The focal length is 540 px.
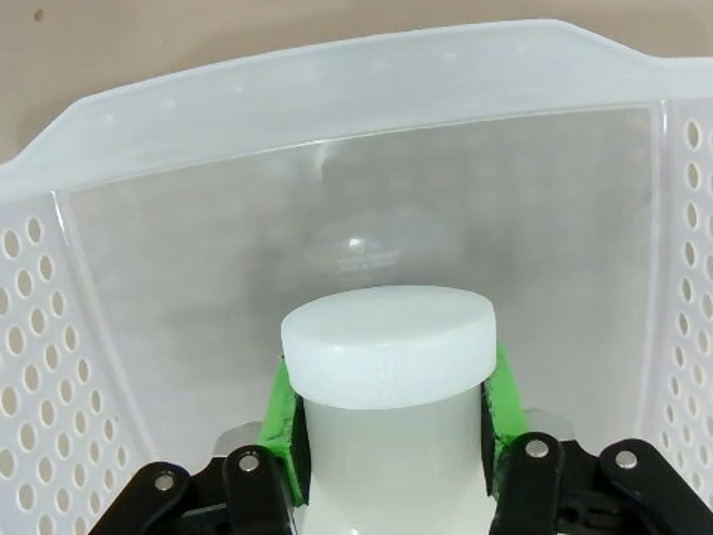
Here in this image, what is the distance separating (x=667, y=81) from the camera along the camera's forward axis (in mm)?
72

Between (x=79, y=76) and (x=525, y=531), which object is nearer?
(x=525, y=531)

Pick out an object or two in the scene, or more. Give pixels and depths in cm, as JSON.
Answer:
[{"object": "flask", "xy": [386, 342], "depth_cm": 11.5}]

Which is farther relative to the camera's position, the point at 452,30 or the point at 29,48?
the point at 29,48

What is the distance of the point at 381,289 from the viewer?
0.148 metres

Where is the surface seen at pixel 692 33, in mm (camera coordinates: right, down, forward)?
(100, -71, 130)

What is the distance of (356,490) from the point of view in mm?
122

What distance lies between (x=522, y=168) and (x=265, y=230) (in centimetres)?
7.6

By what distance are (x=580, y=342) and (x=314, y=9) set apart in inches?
5.15

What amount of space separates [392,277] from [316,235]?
0.025 meters

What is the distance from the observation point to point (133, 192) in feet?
0.492

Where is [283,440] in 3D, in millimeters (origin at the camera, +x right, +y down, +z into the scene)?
(-16, 37, 113)

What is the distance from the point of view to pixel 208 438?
0.597 feet

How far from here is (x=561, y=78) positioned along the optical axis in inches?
2.86

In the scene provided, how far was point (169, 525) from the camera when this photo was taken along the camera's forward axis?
90 mm

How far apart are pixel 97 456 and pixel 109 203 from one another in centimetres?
8.3

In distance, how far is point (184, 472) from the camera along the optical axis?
3.90 inches
